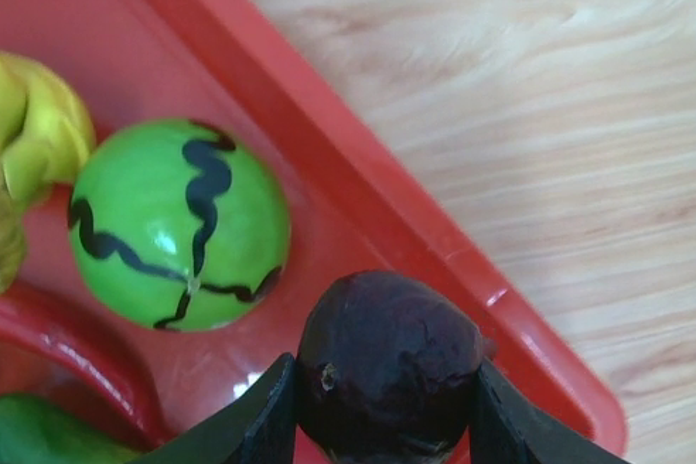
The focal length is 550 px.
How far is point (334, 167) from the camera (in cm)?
21.7
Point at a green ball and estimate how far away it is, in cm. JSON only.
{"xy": [177, 212], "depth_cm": 18.3}
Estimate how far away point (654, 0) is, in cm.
29.0
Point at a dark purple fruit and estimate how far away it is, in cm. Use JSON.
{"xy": [391, 357], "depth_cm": 12.5}
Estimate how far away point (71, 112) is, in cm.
21.0
